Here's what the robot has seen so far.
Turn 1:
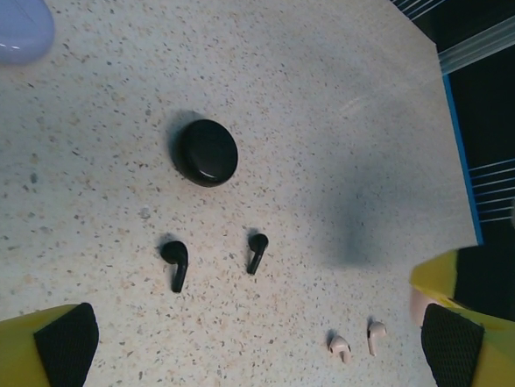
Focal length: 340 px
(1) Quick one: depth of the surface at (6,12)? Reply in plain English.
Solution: Seen from the camera, the surface at (6,12) lies at a depth of 171 mm.
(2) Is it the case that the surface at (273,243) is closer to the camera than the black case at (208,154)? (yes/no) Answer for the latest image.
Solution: no
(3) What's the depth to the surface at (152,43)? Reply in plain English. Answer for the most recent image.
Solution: The camera sees the surface at (152,43) at a depth of 251 mm.
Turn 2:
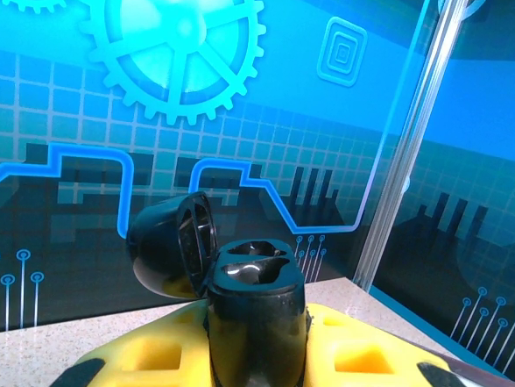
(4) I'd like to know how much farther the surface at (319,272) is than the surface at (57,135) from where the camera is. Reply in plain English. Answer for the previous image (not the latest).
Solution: The surface at (319,272) is more remote from the camera than the surface at (57,135) by 124 mm.
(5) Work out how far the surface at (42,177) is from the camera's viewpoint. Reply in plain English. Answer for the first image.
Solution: From the look of it, the surface at (42,177) is 183 mm from the camera.
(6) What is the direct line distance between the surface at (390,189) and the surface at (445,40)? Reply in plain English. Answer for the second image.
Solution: Straight-line distance, the surface at (390,189) to the surface at (445,40): 369 mm.
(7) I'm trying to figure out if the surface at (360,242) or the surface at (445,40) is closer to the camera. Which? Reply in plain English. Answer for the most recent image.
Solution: Of the surface at (360,242) and the surface at (445,40), the shallower in depth is the surface at (445,40).
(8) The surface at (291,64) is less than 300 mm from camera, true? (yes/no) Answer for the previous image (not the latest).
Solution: no
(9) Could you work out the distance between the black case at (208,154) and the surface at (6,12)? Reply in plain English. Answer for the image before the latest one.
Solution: Between the black case at (208,154) and the surface at (6,12), the distance is 131 mm.
